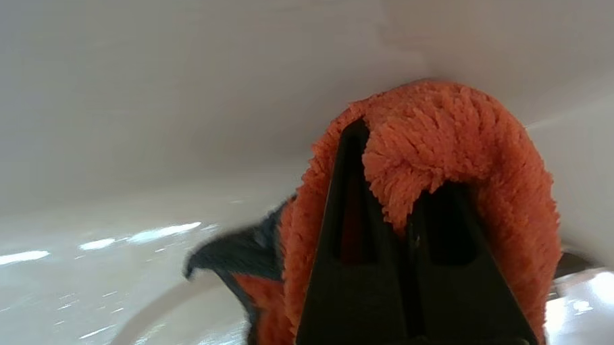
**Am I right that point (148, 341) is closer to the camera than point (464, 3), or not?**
No.

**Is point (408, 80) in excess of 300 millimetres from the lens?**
No.

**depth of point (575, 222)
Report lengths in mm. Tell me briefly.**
141 millimetres, roughly.

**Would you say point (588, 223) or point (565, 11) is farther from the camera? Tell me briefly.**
point (588, 223)

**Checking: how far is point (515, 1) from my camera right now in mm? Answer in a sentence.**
The camera is 111 millimetres from point (515, 1).

